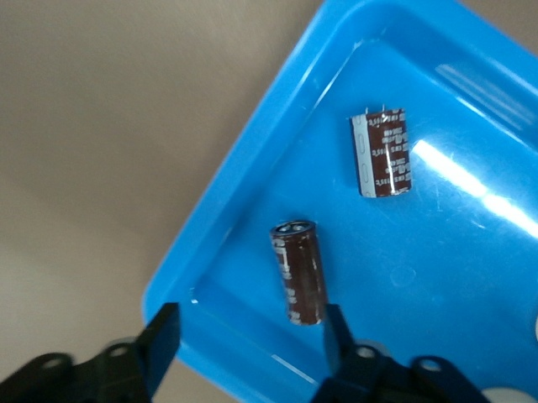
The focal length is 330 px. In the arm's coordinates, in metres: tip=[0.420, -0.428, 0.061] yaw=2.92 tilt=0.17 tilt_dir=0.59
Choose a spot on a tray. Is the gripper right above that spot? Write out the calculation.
Tray: pixel (471, 278)
Where the gripper would land: (268, 273)
Error right in the image ~ 0.134 m
Error up in the image ~ 0.001 m
Image right, in the arm's axes = (cos(yaw), sin(yaw)) = (cos(2.92), sin(2.92)) = (-0.976, 0.220)
Image up, in the arm's axes = (-sin(yaw), cos(yaw)) = (-0.220, -0.976)
Move = error right * image right + error up * image up = 0.134 * (-0.976, 0.220) + 0.001 * (-0.220, -0.976) = (-0.131, 0.029) m
Goal = tip + move = (0.420, -0.428) + (-0.131, 0.029) = (0.289, -0.399) m
Distance to move = sqrt((-0.131)**2 + 0.029**2) = 0.134 m
Lined up (within 0.02 m)? 0.134 >= 0.02, so no
